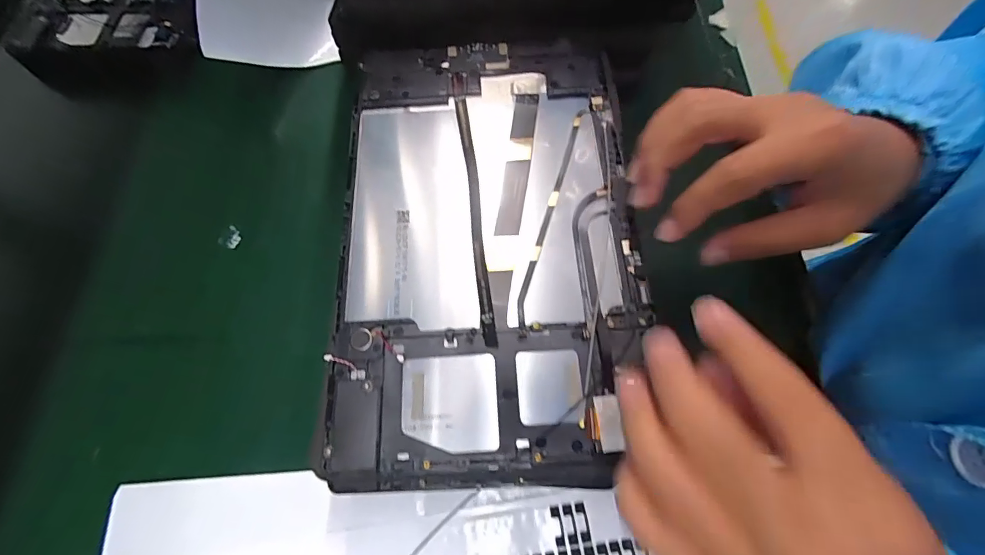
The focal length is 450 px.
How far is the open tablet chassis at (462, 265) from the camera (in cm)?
22.7
